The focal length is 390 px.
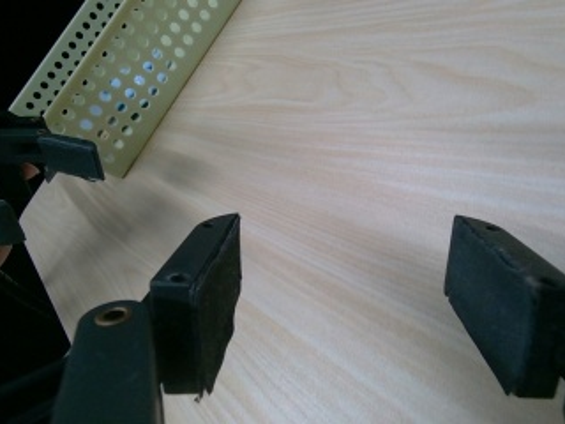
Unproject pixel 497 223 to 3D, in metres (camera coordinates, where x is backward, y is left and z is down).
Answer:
(-0.137, -0.080, 0.004)

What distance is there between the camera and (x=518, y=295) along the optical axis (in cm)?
6.7

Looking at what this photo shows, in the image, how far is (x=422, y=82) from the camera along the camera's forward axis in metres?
0.19

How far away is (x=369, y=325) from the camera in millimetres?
153

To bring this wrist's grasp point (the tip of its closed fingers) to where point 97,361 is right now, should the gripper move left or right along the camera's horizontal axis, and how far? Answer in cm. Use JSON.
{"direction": "left", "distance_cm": 4.3}

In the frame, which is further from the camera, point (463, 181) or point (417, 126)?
point (417, 126)

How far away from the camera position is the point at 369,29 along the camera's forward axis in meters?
0.24

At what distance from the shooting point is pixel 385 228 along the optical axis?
0.551 ft

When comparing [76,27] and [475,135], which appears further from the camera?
[76,27]

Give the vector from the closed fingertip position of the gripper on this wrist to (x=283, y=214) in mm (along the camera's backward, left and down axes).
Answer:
(-104, 15, -5)

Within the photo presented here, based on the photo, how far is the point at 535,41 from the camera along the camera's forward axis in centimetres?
15.8

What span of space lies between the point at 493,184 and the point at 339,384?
0.10 m

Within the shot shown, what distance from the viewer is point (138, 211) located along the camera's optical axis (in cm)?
33.3

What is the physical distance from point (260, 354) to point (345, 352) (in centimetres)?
4.6

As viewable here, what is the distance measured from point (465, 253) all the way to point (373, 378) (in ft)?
0.26

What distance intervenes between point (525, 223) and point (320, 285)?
8.8 cm

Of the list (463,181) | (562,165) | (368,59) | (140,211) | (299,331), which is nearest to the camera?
(562,165)

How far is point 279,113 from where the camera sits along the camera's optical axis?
26.0 centimetres

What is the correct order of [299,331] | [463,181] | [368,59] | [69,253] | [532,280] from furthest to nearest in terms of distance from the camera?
[69,253] → [368,59] → [299,331] → [463,181] → [532,280]

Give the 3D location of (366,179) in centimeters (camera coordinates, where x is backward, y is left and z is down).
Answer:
(-18.7, -4.2, -1.6)

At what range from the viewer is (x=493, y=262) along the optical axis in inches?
2.97

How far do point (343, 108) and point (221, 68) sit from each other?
0.578 ft

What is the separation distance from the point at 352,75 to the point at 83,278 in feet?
0.92

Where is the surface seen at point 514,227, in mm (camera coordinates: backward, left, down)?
(-133, -84, 5)

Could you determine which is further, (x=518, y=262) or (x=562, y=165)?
(x=562, y=165)

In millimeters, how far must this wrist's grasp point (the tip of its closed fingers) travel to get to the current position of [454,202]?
68

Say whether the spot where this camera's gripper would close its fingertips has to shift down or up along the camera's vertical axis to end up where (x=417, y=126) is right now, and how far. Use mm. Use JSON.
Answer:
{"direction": "up", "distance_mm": 48}
